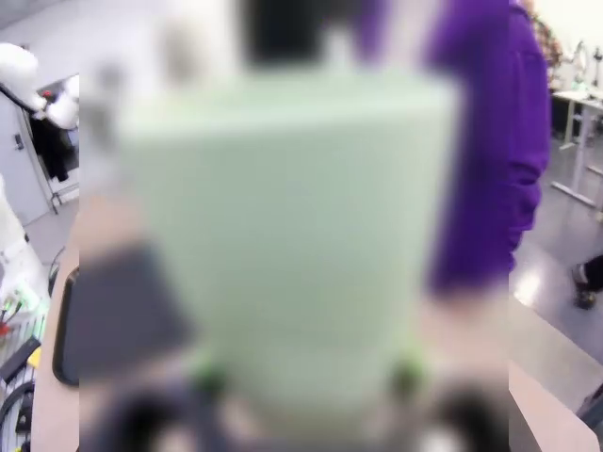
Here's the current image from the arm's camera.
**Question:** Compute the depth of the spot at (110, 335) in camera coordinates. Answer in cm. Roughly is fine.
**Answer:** That's 45 cm.

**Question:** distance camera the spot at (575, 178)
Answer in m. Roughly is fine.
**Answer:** The camera is 2.51 m from the spot at (575, 178).

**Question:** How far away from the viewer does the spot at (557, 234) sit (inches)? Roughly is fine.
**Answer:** It's about 80 in away.

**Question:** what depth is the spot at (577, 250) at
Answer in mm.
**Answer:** I'd estimate 1846 mm.

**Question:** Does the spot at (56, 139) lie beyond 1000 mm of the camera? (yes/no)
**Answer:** Yes

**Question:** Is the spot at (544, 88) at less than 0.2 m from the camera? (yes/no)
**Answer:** No

